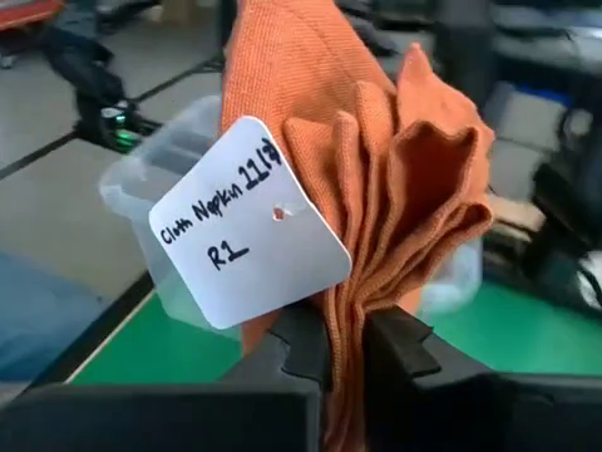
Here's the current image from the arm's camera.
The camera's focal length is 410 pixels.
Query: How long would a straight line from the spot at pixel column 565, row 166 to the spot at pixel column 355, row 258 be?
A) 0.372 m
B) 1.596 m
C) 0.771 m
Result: A
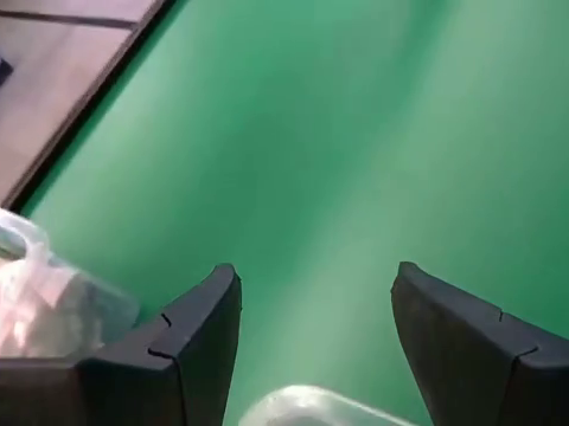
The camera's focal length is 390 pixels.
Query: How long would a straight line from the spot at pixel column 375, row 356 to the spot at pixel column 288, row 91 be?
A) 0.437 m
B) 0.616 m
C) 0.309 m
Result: C
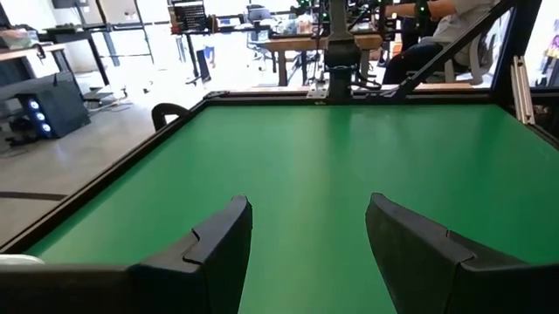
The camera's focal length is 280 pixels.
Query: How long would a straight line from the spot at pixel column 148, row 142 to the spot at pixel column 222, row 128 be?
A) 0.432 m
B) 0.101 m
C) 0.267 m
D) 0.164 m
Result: D
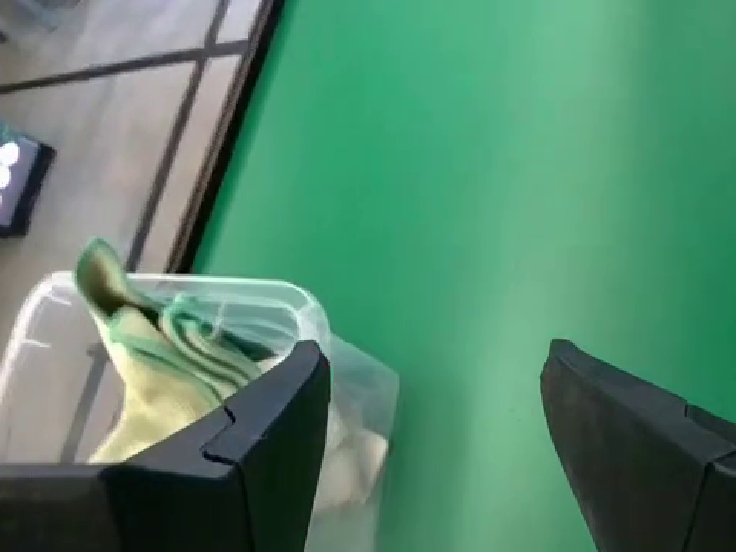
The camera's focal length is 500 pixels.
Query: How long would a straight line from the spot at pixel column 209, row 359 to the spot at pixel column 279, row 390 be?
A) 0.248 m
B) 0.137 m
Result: A
